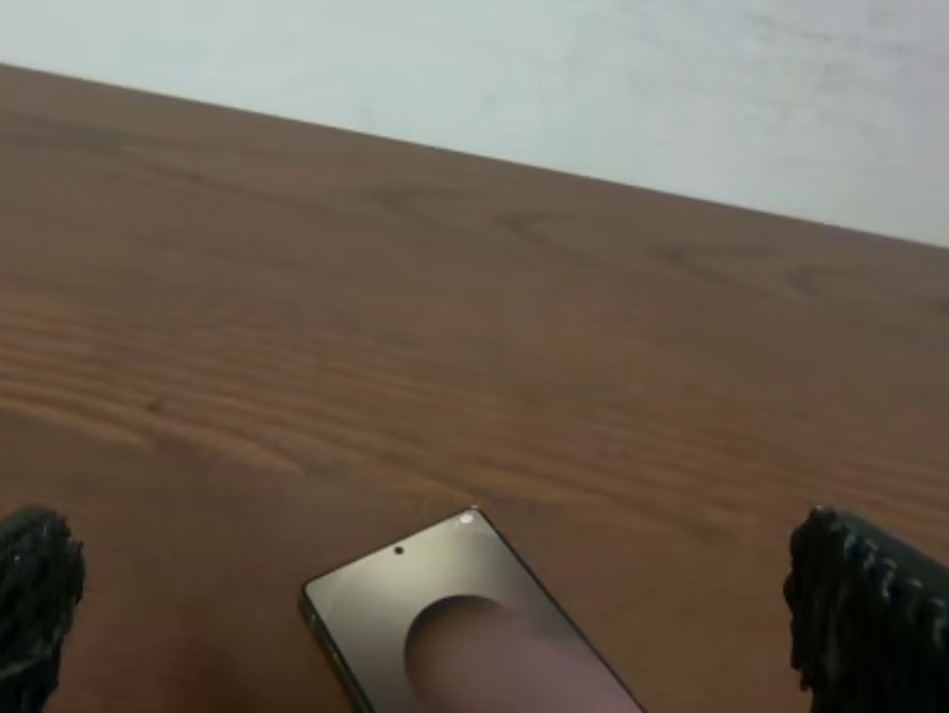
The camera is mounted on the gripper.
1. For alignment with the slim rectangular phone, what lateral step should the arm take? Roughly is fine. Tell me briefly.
Something like 3 millimetres right.
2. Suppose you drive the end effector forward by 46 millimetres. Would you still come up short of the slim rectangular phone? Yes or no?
Yes
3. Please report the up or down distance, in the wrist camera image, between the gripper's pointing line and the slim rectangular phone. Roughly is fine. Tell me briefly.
Just 148 millimetres down.
